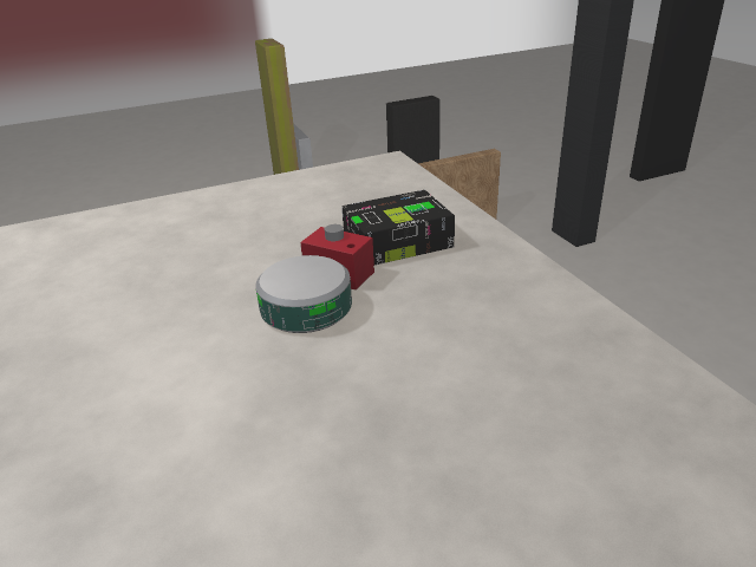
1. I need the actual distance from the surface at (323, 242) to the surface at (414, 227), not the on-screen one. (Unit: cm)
9.7 cm
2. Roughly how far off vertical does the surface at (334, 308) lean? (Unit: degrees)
0 deg
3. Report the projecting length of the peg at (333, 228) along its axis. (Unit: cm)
1.0 cm
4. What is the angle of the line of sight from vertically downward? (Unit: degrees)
58 deg
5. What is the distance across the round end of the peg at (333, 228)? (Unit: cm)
1.8 cm
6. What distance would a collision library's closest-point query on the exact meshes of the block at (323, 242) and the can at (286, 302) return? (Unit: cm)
0.4 cm
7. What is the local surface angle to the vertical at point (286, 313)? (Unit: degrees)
0 deg
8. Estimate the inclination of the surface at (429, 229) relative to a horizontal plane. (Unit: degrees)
90 deg
